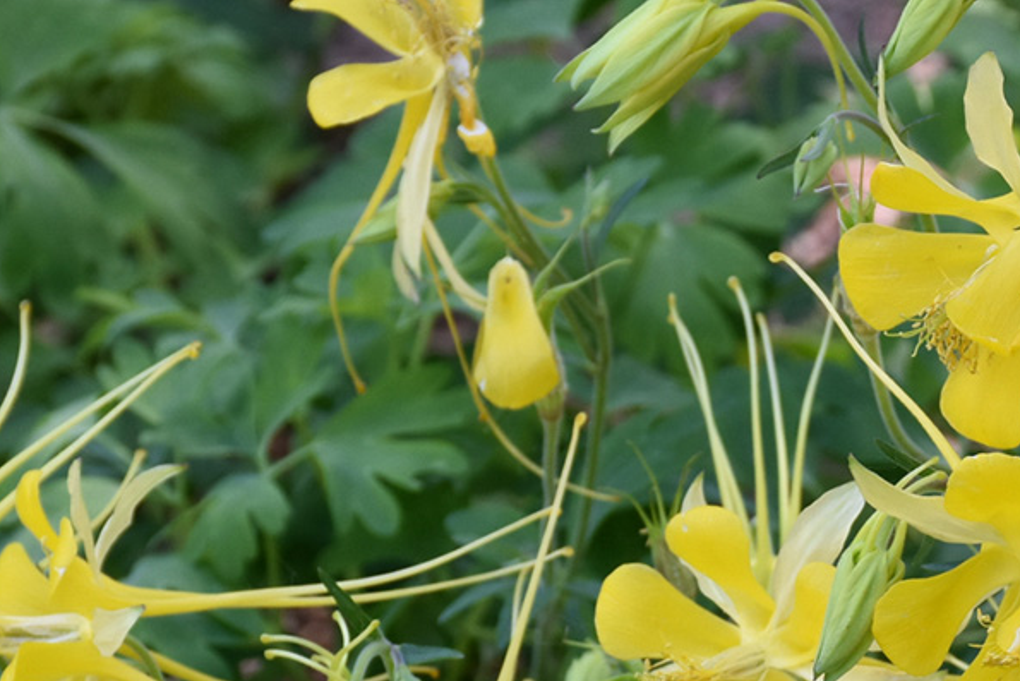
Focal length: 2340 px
Which is closest to the camera between the star-shaped yellow flower at (412,66) and the pale yellow petal at (936,609)? Tell me briefly. The pale yellow petal, by the look of it.
From this vantage point, how far off is the drooping yellow petal at (513,343) (mm)? No need to be exact. Tell me briefly. Somewhere near 297 mm.
Please, the length of the drooping yellow petal at (513,343) (mm)? No need to be exact. Answer in a sentence. It's about 19 mm long.
What is the distance between the pale yellow petal at (936,609) and the star-shaped yellow flower at (412,66), measured point to point (mm)? No need to be exact. Tell me briefly. Around 115 mm.
